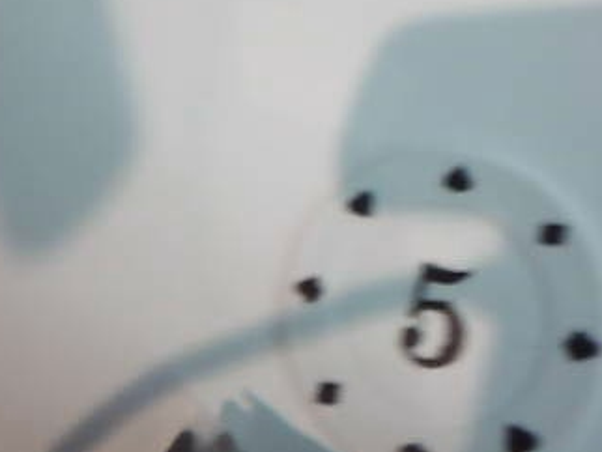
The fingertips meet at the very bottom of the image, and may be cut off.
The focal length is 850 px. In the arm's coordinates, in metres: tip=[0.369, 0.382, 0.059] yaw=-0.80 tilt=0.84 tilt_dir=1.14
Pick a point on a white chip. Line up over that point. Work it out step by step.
White chip: pixel (445, 312)
Where the gripper would land: (261, 416)
Gap right in the picture: about 0.025 m
Gap up in the picture: about 0.014 m
Picture right, in the arm's axes = (cos(yaw), sin(yaw)) = (cos(-0.80), sin(-0.80)) = (0.697, -0.717)
Picture up, in the arm's axes = (-sin(yaw), cos(yaw)) = (0.717, 0.697)
Move = gap right * picture right + gap up * picture up = 0.025 * (0.697, -0.717) + 0.014 * (0.717, 0.697) = (0.027, -0.008) m
Goal = tip + move = (0.369, 0.382) + (0.027, -0.008) = (0.396, 0.374) m
Distance to move = sqrt(0.027^2 + (-0.008)^2) = 0.028 m
Already lined up (within 0.02 m)? 0.028 >= 0.02, so no
